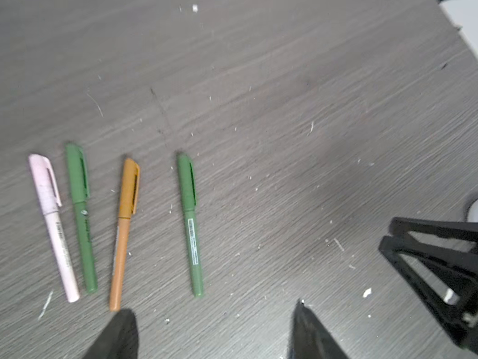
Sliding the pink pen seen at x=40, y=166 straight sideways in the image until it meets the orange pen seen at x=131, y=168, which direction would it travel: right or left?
Right.

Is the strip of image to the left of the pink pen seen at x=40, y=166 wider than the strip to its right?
No.

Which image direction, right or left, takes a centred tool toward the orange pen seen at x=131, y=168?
Left.

